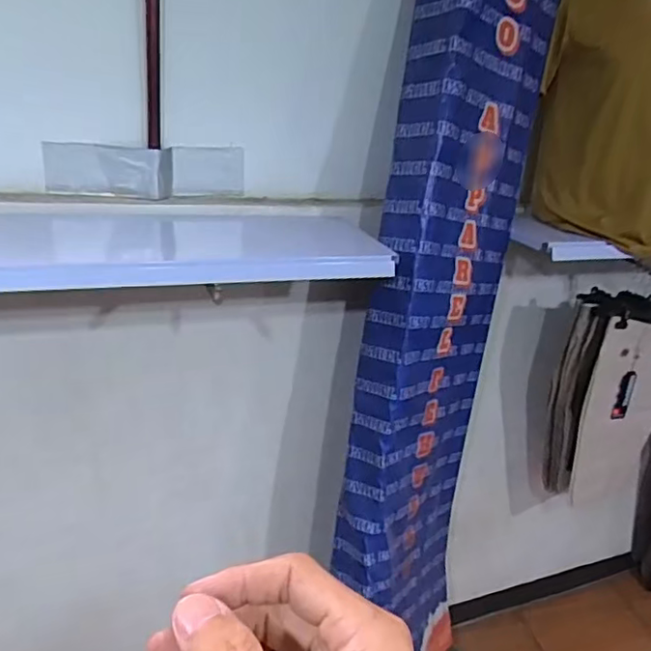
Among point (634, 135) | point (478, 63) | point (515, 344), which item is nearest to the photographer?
point (478, 63)

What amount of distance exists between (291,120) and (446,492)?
0.964 meters

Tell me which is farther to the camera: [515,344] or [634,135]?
[515,344]

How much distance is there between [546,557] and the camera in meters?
1.853

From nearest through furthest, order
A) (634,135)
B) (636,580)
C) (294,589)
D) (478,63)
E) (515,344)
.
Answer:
1. (294,589)
2. (478,63)
3. (634,135)
4. (515,344)
5. (636,580)

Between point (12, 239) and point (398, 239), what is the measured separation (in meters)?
0.744

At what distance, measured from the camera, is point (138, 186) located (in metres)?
1.267

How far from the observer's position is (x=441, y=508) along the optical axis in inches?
60.64

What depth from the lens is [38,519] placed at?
1.371 meters

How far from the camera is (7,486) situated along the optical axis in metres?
1.330

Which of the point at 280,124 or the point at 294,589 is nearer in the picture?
the point at 294,589

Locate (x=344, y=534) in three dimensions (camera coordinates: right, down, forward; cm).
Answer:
(4.1, 46.0, 131.0)

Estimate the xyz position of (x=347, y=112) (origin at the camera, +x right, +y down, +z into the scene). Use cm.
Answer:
(5.0, -46.4, 137.8)

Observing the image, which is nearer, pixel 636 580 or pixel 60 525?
pixel 60 525

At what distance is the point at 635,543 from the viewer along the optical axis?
2.008 m

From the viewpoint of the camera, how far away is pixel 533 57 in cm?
128.0

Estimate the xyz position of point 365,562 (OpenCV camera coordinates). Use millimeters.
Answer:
(85, 506, 1266)

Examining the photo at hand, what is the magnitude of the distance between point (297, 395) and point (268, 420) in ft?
0.309

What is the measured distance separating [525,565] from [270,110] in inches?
58.92

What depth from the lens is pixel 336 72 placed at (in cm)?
133.0

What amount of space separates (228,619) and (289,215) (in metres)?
1.270

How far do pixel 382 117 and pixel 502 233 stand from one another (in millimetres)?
378

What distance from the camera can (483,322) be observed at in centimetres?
142.8
